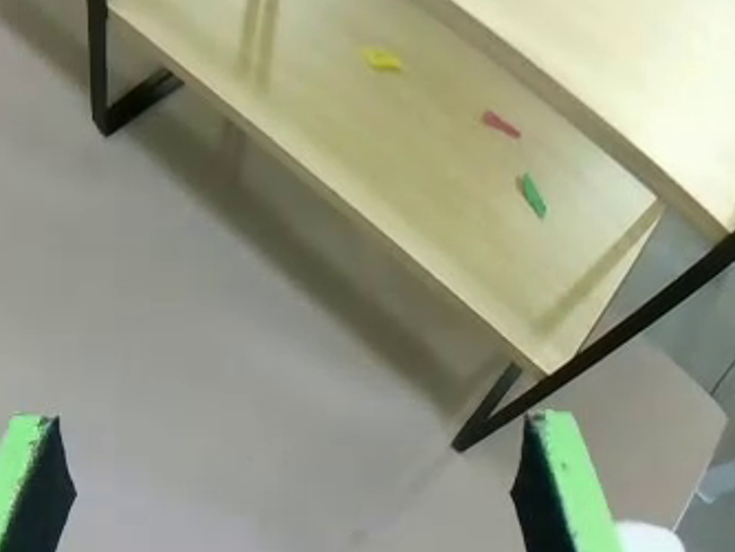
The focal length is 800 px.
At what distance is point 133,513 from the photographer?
0.563 metres

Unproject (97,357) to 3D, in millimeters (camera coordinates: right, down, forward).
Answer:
(-215, 67, 615)

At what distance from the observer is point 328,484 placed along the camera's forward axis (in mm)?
616

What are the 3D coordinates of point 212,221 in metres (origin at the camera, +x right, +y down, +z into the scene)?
(-0.138, -0.049, 0.703)

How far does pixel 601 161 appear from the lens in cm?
60.1

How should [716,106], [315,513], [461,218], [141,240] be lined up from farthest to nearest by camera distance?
[141,240], [315,513], [461,218], [716,106]

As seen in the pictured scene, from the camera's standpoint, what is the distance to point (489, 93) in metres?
0.606

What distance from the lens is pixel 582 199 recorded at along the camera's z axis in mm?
579

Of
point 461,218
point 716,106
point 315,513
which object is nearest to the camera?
point 716,106

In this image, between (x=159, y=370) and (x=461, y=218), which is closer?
(x=461, y=218)

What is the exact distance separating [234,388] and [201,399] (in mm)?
29

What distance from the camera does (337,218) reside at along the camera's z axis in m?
0.737

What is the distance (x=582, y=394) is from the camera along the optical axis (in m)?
0.698

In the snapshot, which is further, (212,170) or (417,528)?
(212,170)

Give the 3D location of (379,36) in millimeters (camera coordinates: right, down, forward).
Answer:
(12, -187, 606)

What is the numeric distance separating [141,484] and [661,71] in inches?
17.99

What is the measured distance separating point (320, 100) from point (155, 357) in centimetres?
24.7

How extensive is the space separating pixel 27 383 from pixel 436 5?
434mm

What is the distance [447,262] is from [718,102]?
0.674ft

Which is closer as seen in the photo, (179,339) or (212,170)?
(179,339)

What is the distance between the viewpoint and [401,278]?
0.724 metres

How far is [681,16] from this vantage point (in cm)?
40.0

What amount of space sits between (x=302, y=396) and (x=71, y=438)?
18.8cm
